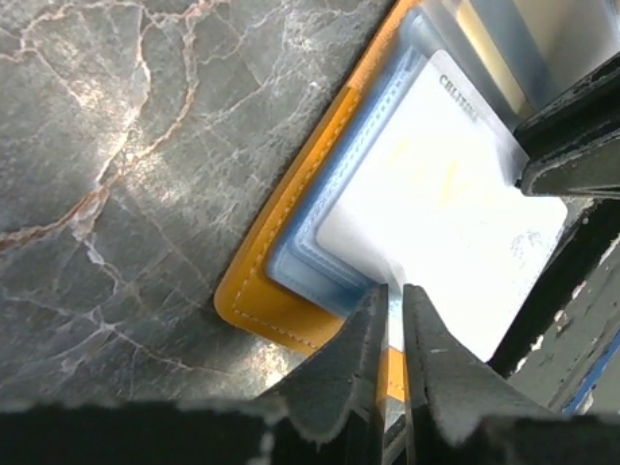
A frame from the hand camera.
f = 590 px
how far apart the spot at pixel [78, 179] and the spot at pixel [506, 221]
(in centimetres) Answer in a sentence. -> The straight-line distance between the spot at pixel [78, 179] and the spot at pixel [506, 221] is 11.2 centimetres.
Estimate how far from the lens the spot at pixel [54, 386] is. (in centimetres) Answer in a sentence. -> In this image, the depth of the spot at pixel [54, 386] is roughly 11.3 centimetres.
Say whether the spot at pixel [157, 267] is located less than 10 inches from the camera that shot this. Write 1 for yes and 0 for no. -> 1
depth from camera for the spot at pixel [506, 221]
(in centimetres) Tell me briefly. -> The spot at pixel [506, 221] sits 16.4 centimetres from the camera.
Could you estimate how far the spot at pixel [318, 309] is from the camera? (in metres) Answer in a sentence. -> Seen from the camera, the spot at pixel [318, 309] lies at a depth of 0.143 metres.
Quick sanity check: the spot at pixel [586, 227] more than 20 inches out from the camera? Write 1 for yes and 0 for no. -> 0
